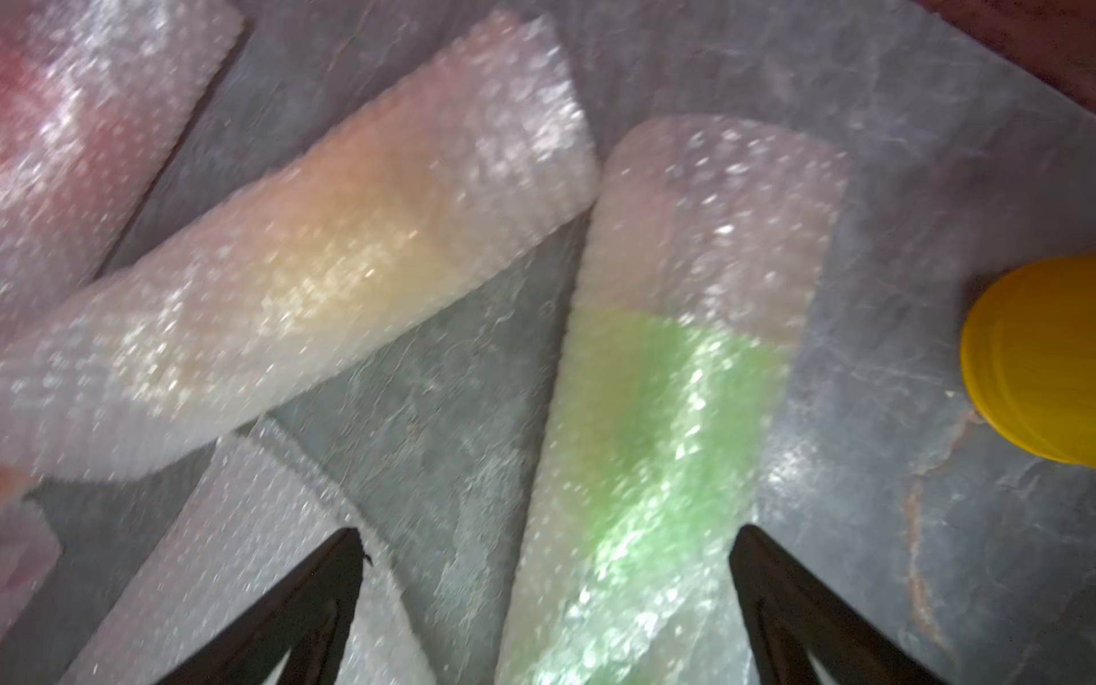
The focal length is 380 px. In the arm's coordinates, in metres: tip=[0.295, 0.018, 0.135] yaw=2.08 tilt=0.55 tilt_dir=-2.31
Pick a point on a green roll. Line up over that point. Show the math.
Green roll: at (652, 444)
Where the gripper would land: (571, 482)
Offset right in the image ≈ 0.030 m
Offset up in the image ≈ 0.017 m
Image right, in the arm's axes = (cos(yaw), sin(yaw)) = (cos(2.08), sin(2.08)) = (-0.487, 0.873)
Image up, in the arm's axes = (-sin(yaw), cos(yaw)) = (-0.873, -0.487)
Move = offset right * image right + offset up * image up = 0.030 * (-0.487, 0.873) + 0.017 * (-0.873, -0.487) = (-0.029, 0.018) m
Goal = tip + move = (0.295, 0.018) + (-0.029, 0.018) = (0.266, 0.036) m
Distance to move = sqrt((-0.029)^2 + 0.018^2) = 0.034 m
Lined up before the move (within 0.02 m)? 0.034 >= 0.02, so no
